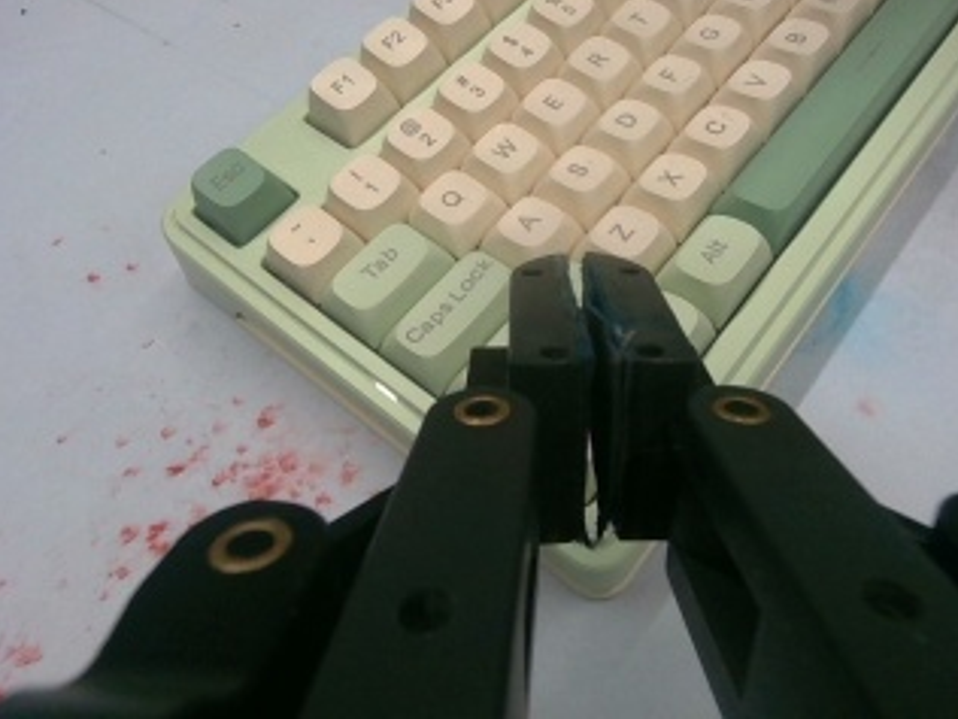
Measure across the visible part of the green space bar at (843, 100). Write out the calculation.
True size ≈ 1.7 cm
Endpoints: (820, 83), (875, 125)
Apparent size = √((875 − 820)² + (125 − 83)²) = 69 px
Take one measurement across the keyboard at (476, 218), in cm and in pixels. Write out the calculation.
True size ≈ 17.4 cm
Endpoints: (165, 218), (880, 218)
Apparent size = 880 − 165 = 715 px
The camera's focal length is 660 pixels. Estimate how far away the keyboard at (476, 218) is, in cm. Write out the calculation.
Depth = focal length × true size ÷ apparent size = 660 × 17.4 ÷ 715 = 16.1 cm
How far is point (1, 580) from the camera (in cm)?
15.3
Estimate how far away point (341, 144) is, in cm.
17.0
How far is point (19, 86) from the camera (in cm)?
25.0
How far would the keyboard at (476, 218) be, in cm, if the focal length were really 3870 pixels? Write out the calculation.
Depth = focal length × true size ÷ apparent size = 3870 × 17.4 ÷ 715 = 94.2 cm
